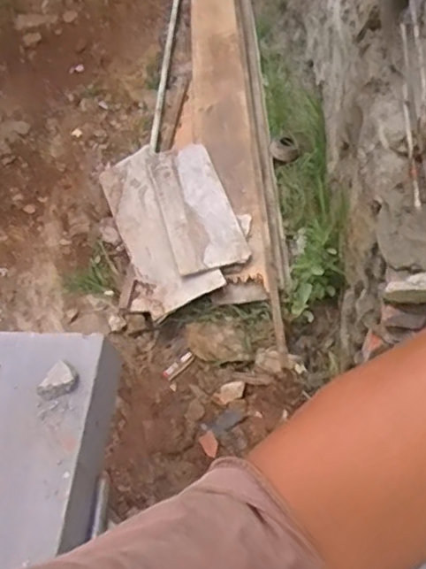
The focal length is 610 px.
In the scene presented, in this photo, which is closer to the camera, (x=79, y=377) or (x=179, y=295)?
(x=79, y=377)

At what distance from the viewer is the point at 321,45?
5.645 ft

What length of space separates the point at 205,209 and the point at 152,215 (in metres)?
0.15

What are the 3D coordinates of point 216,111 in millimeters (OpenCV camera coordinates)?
(13, -554, 1936)

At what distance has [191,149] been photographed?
1.86 meters

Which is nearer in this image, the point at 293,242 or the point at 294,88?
the point at 293,242

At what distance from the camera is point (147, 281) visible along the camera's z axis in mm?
1582

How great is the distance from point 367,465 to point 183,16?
2.42 m

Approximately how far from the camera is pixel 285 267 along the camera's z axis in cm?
153.0

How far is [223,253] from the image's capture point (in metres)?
1.54

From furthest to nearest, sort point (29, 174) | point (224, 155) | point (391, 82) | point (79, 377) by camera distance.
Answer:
point (29, 174)
point (224, 155)
point (391, 82)
point (79, 377)

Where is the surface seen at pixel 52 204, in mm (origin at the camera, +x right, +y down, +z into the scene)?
(-506, -251, 1895)

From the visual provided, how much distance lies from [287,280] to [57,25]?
1795 mm

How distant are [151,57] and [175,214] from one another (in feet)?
3.06

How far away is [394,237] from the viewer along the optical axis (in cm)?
97.9

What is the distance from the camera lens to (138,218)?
169.5 centimetres

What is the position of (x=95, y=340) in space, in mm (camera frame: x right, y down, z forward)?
(-182, 85, 951)

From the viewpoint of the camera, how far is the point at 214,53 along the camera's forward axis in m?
2.19

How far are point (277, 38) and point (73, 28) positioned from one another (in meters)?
0.91

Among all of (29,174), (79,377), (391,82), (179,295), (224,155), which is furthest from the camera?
(29,174)

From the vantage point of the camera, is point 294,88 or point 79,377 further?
point 294,88

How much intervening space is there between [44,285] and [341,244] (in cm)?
84.7

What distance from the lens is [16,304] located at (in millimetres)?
1704
